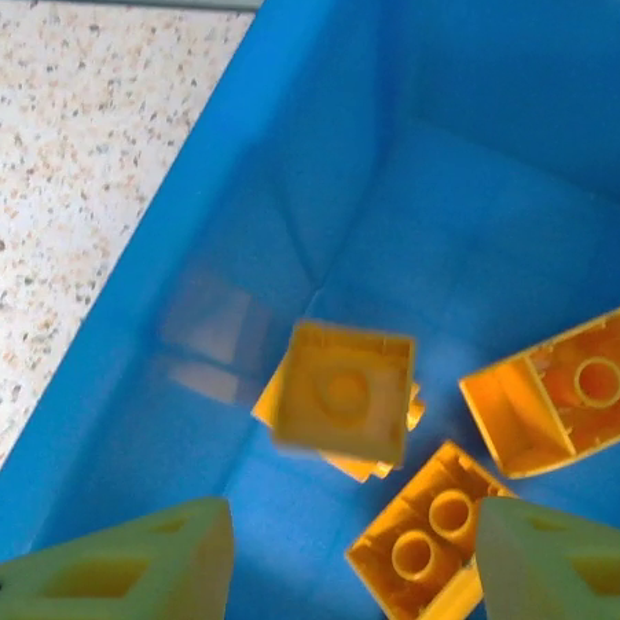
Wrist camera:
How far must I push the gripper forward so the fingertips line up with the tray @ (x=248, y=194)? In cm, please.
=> 3.1
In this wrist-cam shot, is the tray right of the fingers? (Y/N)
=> N
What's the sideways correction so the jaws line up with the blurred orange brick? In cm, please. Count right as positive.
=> -0.2
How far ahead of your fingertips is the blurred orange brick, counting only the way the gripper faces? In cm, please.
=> 6.1
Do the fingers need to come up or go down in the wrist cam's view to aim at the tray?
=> up
